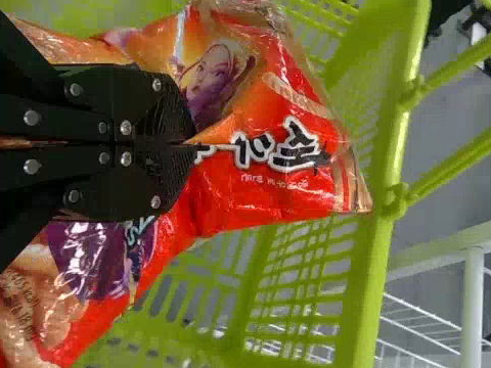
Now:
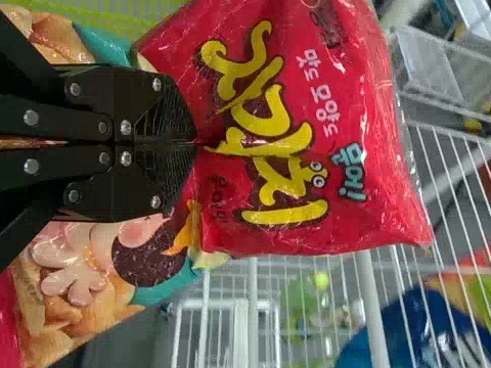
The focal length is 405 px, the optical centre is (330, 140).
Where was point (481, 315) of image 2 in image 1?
out of view
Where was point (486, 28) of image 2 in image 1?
out of view
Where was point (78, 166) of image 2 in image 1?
on the gripper
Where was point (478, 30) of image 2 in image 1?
out of view
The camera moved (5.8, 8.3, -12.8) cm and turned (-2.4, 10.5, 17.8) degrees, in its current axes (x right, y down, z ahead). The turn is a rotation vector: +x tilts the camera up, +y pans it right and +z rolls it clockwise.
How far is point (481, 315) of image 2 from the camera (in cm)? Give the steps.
In image 1: out of view, so can't triangulate
Depth: about 35.9 cm
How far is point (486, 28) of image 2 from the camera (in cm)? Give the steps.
In image 1: out of view, so can't triangulate
Depth: about 193.6 cm
